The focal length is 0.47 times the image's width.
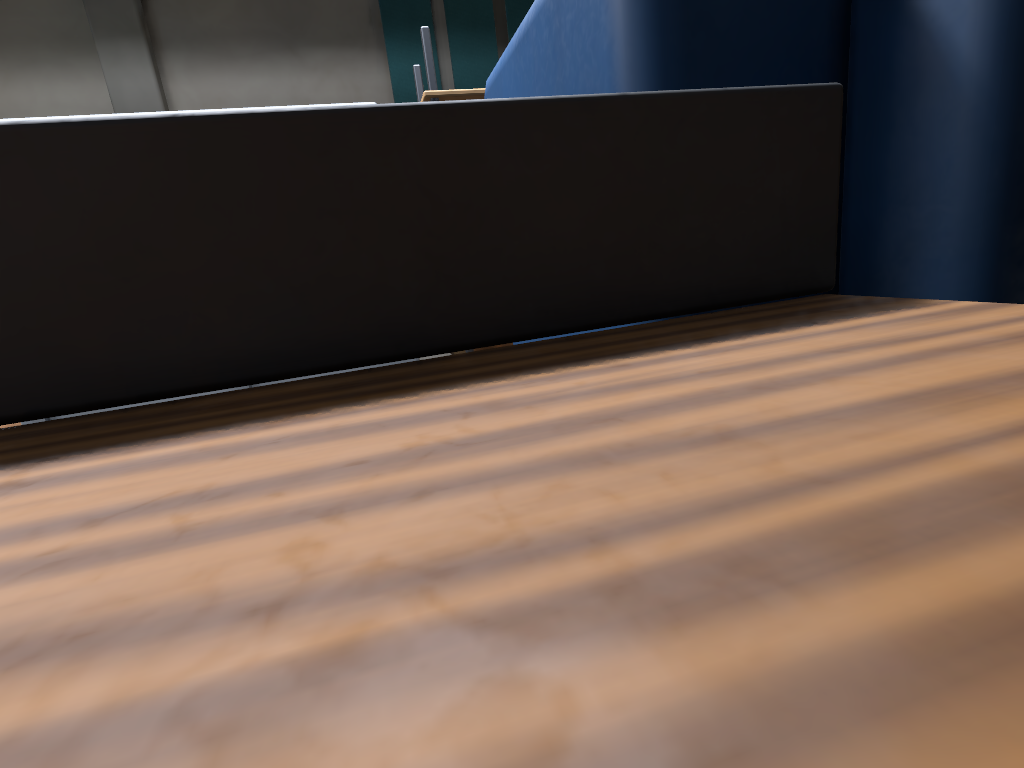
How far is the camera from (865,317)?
1.380 feet

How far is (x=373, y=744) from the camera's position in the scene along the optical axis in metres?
0.094

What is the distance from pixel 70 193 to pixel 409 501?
1.290ft

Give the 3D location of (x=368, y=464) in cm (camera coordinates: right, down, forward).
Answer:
(-6.6, 3.7, 23.1)

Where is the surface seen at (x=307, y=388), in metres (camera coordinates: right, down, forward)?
(-0.164, 0.004, 0.406)

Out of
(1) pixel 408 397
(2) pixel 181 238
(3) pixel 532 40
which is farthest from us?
(3) pixel 532 40

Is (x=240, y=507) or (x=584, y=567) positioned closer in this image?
(x=584, y=567)

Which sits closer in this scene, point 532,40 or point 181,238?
point 181,238

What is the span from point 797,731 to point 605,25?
1.051 m

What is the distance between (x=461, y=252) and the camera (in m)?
0.460

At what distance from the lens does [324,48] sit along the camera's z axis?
14.103ft

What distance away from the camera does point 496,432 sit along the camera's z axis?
0.828 ft

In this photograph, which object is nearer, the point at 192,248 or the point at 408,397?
the point at 408,397

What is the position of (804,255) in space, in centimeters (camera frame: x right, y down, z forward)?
(32.4, -14.2, 55.8)

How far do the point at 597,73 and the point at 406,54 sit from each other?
13.898 feet

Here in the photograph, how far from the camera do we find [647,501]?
6.65 inches

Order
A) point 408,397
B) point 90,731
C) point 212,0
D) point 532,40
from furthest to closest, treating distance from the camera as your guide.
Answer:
1. point 212,0
2. point 532,40
3. point 408,397
4. point 90,731

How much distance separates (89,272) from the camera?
39.0 cm

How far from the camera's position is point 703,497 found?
16.7 cm

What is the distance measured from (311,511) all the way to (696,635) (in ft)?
0.465

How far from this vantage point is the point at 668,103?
1.579 feet

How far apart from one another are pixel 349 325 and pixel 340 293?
2.9 centimetres

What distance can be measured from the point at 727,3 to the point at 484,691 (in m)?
1.064
